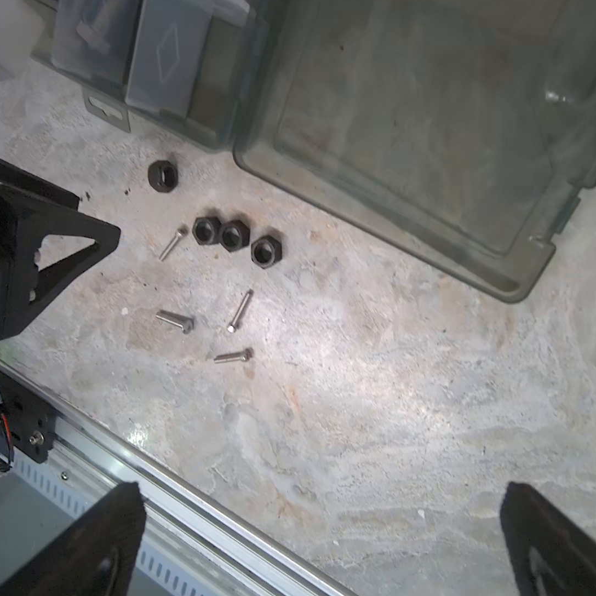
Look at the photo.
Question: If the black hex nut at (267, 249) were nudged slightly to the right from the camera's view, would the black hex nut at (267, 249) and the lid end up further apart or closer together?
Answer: closer together

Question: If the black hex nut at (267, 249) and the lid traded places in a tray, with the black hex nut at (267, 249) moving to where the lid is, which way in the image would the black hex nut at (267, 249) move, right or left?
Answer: right

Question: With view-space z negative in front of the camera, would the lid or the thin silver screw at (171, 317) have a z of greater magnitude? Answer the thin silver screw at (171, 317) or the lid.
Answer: the thin silver screw

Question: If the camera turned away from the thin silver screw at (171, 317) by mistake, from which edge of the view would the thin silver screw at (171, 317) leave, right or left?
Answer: left

